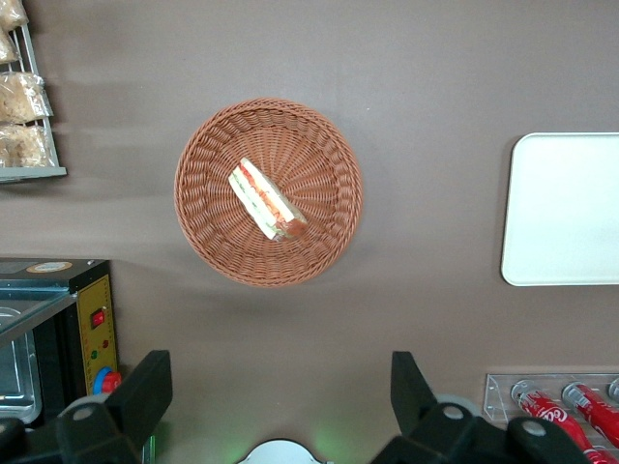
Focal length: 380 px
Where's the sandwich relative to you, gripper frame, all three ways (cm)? 4.8 to the left, then 4.0 up, then 38.5 forward
